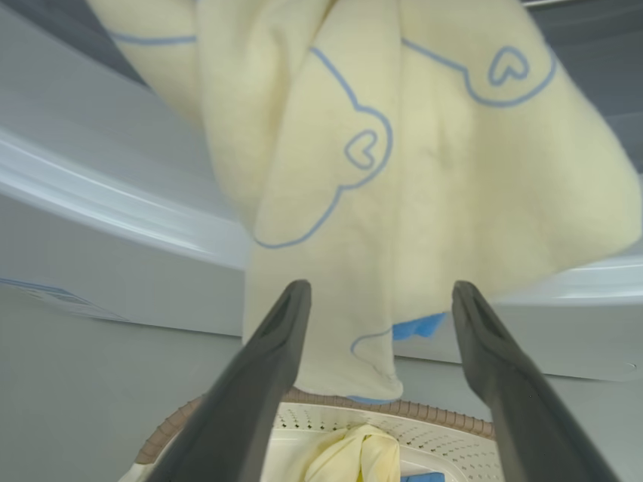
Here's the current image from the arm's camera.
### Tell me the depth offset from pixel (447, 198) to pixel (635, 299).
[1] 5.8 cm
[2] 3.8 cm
[2]

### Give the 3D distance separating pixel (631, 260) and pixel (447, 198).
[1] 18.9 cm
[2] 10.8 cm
[2]

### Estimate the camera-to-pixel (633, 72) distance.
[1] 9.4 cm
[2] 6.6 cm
[1]

